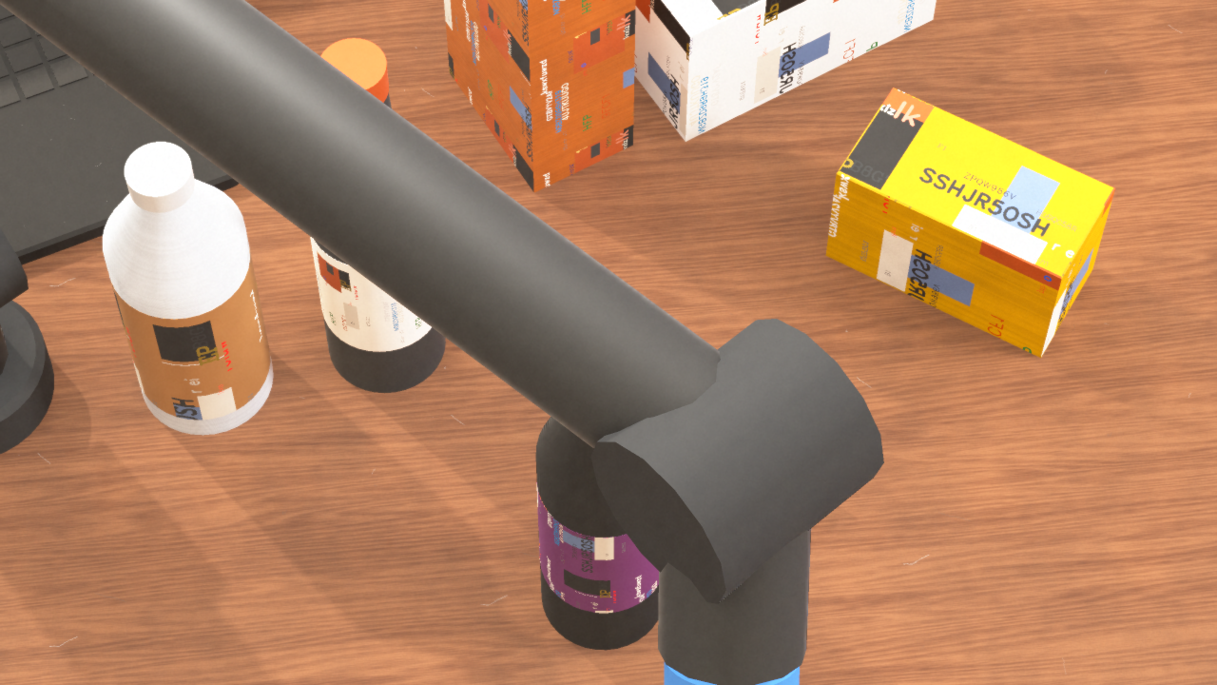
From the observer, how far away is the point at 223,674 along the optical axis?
1.291 m

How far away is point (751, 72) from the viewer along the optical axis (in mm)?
1439

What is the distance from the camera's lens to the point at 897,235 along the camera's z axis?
1.369 m

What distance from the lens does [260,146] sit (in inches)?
34.67

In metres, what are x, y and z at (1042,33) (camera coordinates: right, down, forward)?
(0.239, -0.170, 1.497)

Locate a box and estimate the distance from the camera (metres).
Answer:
(967,221), 1.339 metres

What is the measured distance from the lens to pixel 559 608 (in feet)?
4.197

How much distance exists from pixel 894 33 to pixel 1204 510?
32.4 cm

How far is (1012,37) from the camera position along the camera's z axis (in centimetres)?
149.5

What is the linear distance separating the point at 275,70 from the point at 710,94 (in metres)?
0.576

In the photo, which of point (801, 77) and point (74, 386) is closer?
point (74, 386)

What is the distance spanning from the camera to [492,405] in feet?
4.495

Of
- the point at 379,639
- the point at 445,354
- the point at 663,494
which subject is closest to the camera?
the point at 663,494

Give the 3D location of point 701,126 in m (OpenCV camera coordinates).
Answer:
(0.050, -0.116, 1.453)

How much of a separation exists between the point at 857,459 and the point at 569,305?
0.343 ft

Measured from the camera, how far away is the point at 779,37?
56.18 inches

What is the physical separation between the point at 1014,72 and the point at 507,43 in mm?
298

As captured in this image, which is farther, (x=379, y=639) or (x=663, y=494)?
(x=379, y=639)
